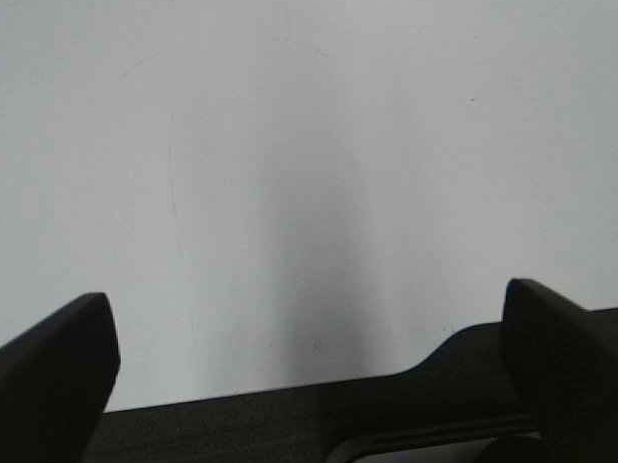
> Camera-to-spot at pixel column 408, row 358 range?
Its depth is about 31.3 centimetres.
> Camera-to-spot at pixel column 37, row 70 range?
Its depth is about 34.2 centimetres.
> Camera-to-spot at pixel column 105, row 263 range?
Its depth is about 31.5 centimetres.
